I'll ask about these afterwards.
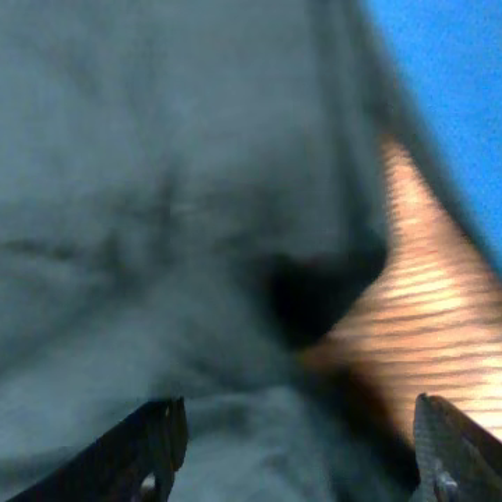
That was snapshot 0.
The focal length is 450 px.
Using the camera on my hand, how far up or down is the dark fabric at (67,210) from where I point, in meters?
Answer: 0.016 m up
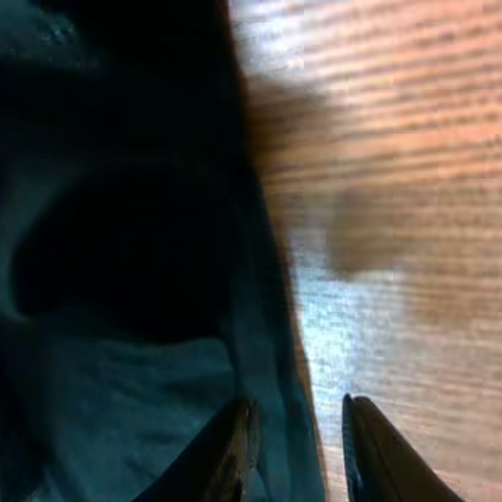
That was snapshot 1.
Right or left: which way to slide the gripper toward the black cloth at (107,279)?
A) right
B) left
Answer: B
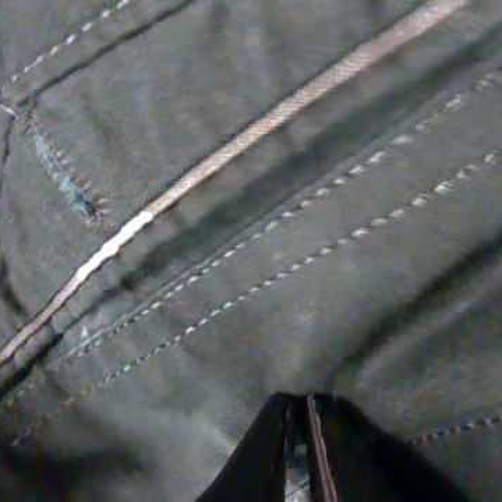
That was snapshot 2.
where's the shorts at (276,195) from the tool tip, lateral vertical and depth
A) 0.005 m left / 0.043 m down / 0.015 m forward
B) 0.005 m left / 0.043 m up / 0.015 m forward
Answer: B
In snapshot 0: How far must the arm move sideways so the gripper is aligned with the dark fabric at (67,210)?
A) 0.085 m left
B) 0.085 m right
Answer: A
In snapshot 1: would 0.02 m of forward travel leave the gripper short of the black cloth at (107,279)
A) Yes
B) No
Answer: A
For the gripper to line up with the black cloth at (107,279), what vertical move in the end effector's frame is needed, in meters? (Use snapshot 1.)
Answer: 0.007 m up
